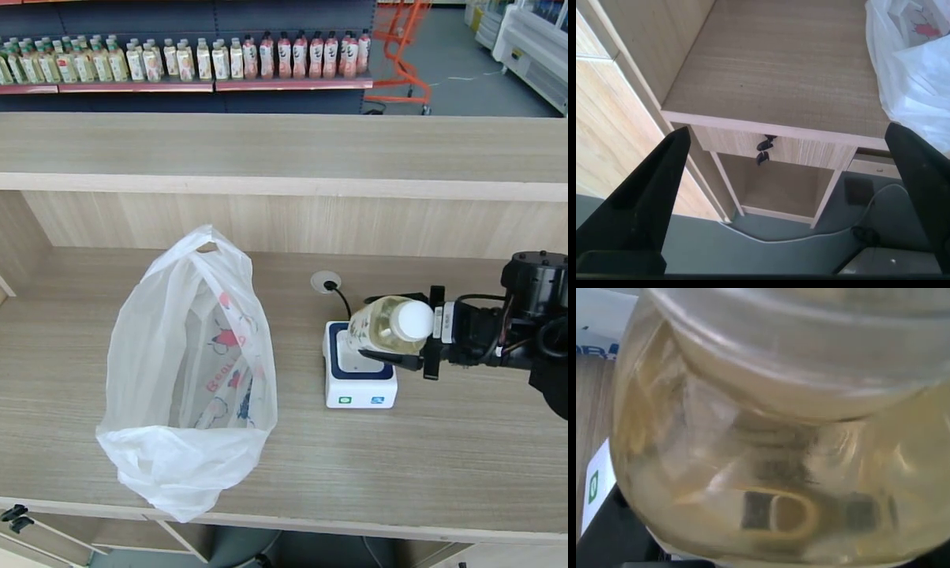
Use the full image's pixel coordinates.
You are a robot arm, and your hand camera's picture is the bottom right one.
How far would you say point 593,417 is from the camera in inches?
9.31

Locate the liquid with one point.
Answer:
(800, 476)

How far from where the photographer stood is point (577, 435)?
0.222 m

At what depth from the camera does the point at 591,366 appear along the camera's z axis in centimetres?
25.8

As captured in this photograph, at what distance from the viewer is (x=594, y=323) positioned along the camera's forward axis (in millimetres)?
223

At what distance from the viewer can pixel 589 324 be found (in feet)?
0.729
